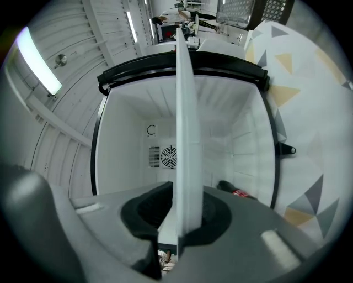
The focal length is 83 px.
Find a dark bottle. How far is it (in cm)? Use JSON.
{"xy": [238, 192], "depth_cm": 18.2}
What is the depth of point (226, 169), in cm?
30.3
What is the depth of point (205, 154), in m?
0.34
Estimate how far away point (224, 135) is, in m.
0.33
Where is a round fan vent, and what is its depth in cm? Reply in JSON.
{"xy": [169, 156], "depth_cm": 34.8}
